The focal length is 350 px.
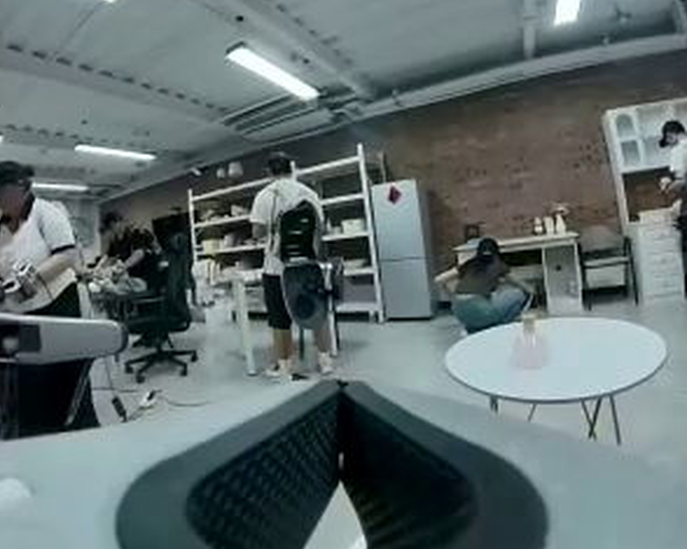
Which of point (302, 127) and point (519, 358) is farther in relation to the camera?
point (302, 127)

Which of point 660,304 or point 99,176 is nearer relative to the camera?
point 660,304

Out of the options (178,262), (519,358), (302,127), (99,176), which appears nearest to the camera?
(519,358)

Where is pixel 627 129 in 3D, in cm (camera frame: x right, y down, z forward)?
(285.1, -133.8, 275.4)

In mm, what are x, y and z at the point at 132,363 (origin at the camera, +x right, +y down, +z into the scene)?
(-1855, 834, 2907)

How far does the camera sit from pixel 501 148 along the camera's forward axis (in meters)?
3.606

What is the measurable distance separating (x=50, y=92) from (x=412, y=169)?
4.289 metres

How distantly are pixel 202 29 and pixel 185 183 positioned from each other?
11.492 ft

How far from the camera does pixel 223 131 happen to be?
16.095ft

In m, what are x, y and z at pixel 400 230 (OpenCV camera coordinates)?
(0.608, -0.463, 3.704)

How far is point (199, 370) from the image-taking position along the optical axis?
2.915 meters

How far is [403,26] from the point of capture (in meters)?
2.752

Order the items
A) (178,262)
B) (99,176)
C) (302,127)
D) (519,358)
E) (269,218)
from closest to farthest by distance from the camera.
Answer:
(519,358) < (269,218) < (178,262) < (302,127) < (99,176)

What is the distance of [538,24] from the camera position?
2.719 m

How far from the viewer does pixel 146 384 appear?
260.6 cm

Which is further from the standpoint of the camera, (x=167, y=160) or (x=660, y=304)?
(x=167, y=160)

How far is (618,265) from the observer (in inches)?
112.74

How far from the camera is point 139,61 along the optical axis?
274.9 centimetres

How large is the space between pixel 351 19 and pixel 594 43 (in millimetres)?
2834

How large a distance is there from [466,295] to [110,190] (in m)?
6.446

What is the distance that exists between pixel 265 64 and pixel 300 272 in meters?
1.783

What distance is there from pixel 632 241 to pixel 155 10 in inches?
182.14

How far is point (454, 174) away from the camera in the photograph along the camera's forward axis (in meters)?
3.904
